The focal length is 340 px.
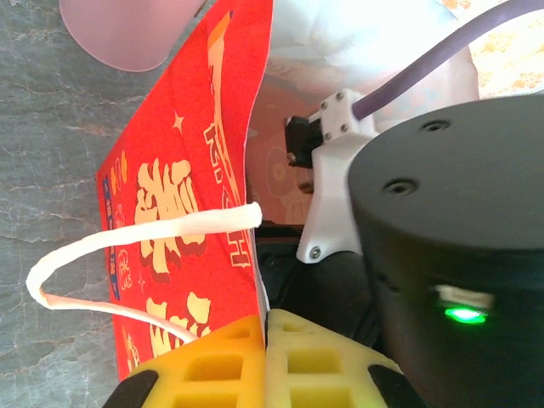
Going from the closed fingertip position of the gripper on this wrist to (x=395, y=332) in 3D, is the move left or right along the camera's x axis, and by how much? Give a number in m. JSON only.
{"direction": "right", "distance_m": 0.026}

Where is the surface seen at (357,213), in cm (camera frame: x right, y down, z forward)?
(1.8, 0.2, 6.7)

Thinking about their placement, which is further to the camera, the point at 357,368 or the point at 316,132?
the point at 316,132

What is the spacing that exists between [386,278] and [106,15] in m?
0.308

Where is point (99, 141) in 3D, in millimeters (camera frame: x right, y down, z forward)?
(-154, -58, 305)

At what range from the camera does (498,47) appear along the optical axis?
0.595 m

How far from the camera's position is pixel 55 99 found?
289 millimetres

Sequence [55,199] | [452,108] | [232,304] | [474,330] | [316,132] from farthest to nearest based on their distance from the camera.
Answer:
[55,199]
[316,132]
[232,304]
[452,108]
[474,330]

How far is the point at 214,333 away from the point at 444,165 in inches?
2.44

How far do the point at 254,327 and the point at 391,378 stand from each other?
0.033m

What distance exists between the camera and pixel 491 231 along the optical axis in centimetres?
4.9

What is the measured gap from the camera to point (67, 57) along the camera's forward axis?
30.2 centimetres

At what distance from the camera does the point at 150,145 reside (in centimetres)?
16.6

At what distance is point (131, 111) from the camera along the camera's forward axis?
1.076 feet

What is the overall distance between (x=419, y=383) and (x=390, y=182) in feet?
0.141

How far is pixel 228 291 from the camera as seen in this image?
109mm

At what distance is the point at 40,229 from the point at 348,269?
0.246 m

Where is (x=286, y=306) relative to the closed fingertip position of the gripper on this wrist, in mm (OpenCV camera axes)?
(8, 13, 64)

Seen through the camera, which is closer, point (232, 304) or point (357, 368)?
point (357, 368)

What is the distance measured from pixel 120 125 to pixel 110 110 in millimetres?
16

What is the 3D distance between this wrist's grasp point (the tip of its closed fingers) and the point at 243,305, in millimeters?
13

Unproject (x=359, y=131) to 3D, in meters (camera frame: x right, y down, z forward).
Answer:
(0.039, -0.031, 0.142)

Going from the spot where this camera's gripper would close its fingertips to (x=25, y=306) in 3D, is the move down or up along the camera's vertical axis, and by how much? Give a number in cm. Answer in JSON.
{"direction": "down", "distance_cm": 4.2}

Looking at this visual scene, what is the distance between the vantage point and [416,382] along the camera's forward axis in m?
0.071

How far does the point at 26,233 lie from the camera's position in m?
0.259

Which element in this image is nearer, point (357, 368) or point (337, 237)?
point (357, 368)

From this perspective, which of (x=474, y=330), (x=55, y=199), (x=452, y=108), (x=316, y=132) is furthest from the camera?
(x=55, y=199)
